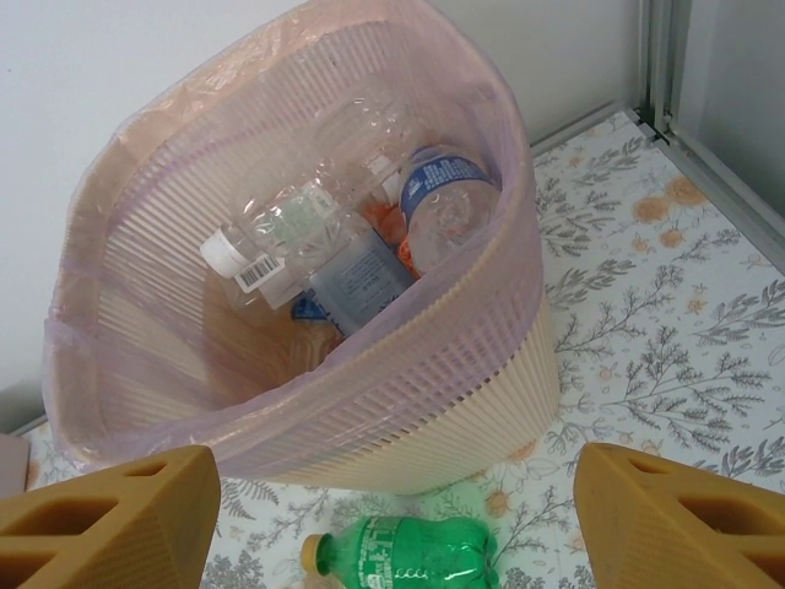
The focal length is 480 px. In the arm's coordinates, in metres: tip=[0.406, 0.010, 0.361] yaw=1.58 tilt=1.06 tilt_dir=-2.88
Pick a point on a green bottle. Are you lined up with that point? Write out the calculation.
Green bottle: pixel (411, 551)
Where the gripper would land if lowered vertically: (580, 553)
Gap right in the image ≈ -0.115 m
Gap up in the image ≈ 0.002 m
Image right, in the arm's axes = (cos(yaw), sin(yaw)) = (cos(1.58), sin(1.58)) = (-0.009, 1.000)
Image up, in the arm's axes = (-sin(yaw), cos(yaw)) = (-1.000, -0.009)
Move = gap right × image right + gap up × image up = -0.115 × (-0.009, 1.000) + 0.002 × (-1.000, -0.009) = (-0.001, -0.115) m
Goal = tip + move = (0.406, 0.010) + (-0.001, -0.115) = (0.405, -0.105) m
Length of the move = √((-0.001)² + (-0.115)²) = 0.115 m
Lined up (within 0.02 m)? 0.115 ≥ 0.02, so no
